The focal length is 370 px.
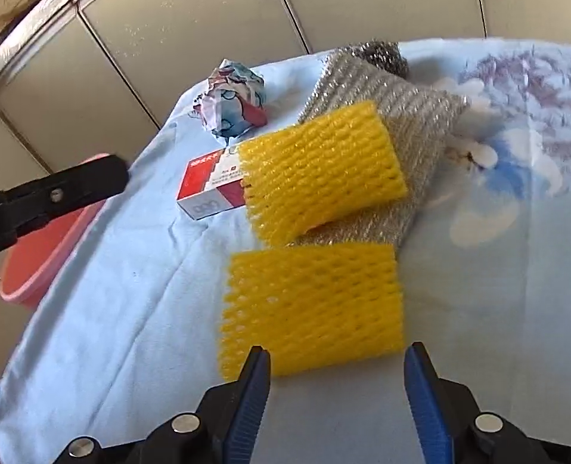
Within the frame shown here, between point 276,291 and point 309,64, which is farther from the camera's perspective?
point 309,64

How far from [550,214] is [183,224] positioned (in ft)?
0.761

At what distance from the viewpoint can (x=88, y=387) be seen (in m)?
0.203

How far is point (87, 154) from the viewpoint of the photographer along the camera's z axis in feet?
2.918

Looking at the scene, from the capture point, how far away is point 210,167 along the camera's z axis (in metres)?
0.246

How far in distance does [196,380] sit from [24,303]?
28.8 centimetres

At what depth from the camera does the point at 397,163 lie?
16.5 cm

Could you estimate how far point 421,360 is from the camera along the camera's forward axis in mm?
99

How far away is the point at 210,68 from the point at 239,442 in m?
0.803

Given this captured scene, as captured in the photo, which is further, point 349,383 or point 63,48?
point 63,48

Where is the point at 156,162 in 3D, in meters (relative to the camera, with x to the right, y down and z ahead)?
(-0.130, -0.070, 0.348)

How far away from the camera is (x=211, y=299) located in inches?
8.02

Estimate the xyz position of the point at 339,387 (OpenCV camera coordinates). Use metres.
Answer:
(0.021, 0.064, 0.141)

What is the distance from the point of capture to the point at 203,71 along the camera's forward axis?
2.470 feet

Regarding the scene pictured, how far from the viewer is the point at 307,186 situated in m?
0.175

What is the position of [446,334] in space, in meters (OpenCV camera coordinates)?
(0.065, 0.042, 0.134)

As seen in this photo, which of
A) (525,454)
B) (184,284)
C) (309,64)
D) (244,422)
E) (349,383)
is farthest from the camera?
(309,64)

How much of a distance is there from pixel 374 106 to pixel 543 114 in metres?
0.116

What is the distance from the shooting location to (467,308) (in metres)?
0.137

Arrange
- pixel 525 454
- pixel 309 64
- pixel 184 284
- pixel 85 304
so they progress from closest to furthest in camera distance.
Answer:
pixel 525 454 < pixel 184 284 < pixel 85 304 < pixel 309 64

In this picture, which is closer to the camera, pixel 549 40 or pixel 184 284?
pixel 184 284

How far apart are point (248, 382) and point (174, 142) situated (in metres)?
0.309

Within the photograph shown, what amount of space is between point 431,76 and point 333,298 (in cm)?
20.0
